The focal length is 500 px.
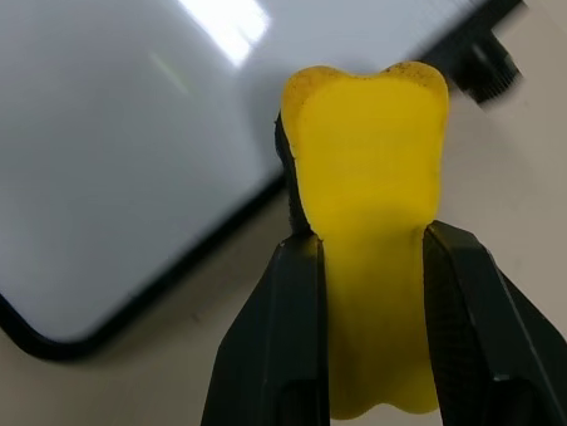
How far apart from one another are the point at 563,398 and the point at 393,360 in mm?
37

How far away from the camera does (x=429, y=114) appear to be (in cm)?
10.0

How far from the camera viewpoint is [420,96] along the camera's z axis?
3.94 inches

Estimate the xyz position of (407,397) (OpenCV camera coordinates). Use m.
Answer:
(0.024, 0.036, 0.094)

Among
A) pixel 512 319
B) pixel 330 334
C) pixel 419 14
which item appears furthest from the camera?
pixel 419 14

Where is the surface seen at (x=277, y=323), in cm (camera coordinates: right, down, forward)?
(-0.1, 1.5, 7.0)

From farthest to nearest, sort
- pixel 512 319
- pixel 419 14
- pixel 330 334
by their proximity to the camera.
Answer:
pixel 419 14 > pixel 330 334 > pixel 512 319

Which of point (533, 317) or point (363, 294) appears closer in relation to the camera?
point (533, 317)

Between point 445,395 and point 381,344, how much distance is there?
0.017m

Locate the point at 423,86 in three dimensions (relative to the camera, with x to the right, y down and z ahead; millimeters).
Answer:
(29, -27, 101)

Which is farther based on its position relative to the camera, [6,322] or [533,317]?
[6,322]

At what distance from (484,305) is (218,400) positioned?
0.038 meters

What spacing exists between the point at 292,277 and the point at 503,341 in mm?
32

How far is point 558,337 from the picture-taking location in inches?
2.56

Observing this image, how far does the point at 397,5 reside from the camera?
5.32 inches

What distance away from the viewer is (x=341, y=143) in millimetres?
97

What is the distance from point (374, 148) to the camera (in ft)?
0.318

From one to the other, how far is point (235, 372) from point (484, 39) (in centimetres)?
11.6

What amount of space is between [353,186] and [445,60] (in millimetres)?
59

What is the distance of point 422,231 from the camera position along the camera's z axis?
0.096 m

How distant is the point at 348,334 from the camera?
0.093 meters

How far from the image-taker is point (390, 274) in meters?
0.094
